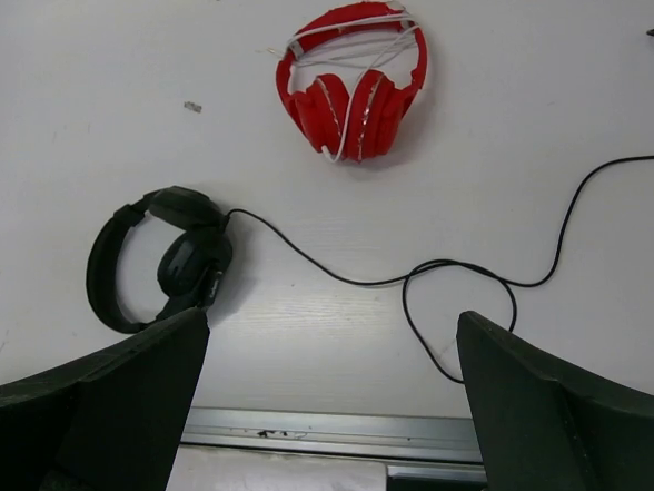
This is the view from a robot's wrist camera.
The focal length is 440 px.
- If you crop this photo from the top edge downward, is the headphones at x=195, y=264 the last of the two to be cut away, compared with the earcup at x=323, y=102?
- Yes
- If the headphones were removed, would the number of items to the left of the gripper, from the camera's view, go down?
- Yes
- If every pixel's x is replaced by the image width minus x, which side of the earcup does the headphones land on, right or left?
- Right
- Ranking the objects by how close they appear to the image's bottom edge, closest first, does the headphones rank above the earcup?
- Yes
